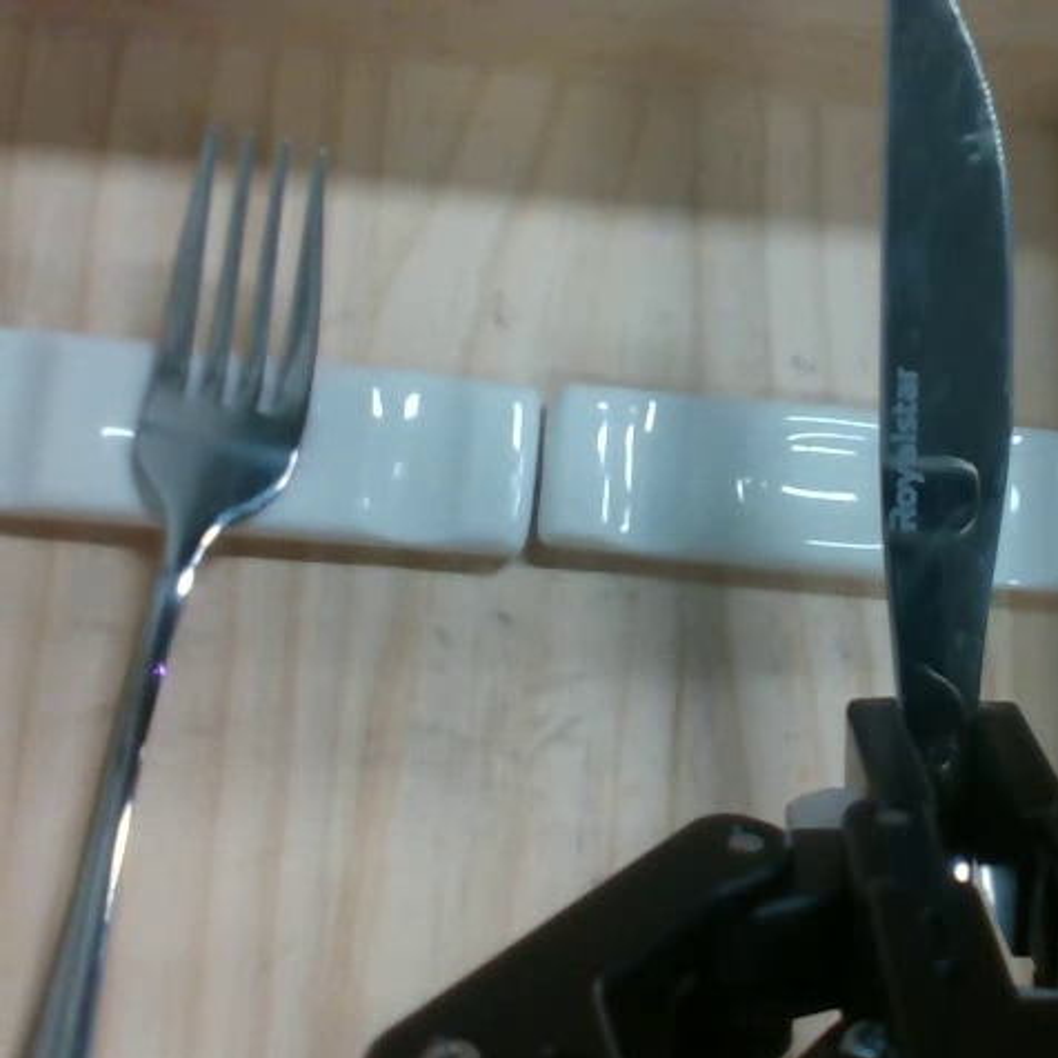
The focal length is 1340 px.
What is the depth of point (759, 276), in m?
0.285
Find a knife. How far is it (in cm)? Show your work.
Location: (945, 378)
Edges: (883, 384), (1010, 384)
Size in the image = 1010 − 883 = 127 px
True size ≈ 1.6 cm
Distance = focal length × true size / size in the image = 1340 × 1.6 / 127 = 16.9 cm
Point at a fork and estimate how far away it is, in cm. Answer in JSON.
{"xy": [214, 425], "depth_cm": 24.5}
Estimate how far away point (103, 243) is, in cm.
26.3
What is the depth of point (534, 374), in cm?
27.2
